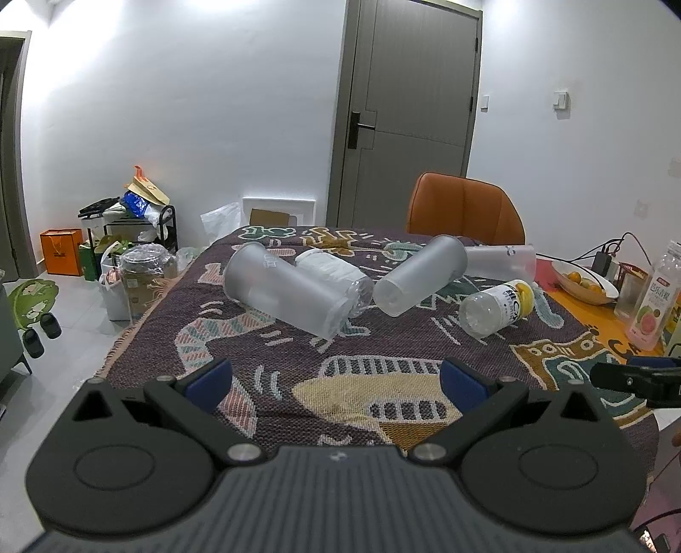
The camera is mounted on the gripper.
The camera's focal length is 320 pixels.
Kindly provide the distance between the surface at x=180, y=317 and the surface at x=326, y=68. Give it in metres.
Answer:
Approx. 1.72 meters
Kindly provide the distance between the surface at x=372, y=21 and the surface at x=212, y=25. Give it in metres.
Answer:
Approx. 0.96 meters
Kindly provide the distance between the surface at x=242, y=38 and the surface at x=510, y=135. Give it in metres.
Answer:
Approx. 1.59 meters
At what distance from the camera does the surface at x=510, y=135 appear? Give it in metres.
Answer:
Approx. 1.32 meters
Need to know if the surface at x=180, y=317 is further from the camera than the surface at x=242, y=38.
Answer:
No
